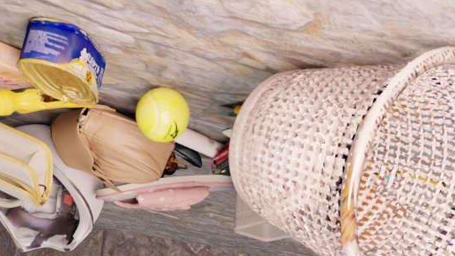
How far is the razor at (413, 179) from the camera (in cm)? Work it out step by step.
Opposite edges: (365, 174), (446, 184)
Physical size parallel to the image plane: about 11.9 cm
Size in pixels = sqrt((446 - 365)^2 + (184 - 174)^2) = 82 px
Focal length: about 770 px
Depth = focal length * physical size / size in pixels = 770 * 11.9 / 82 = 111.7 cm
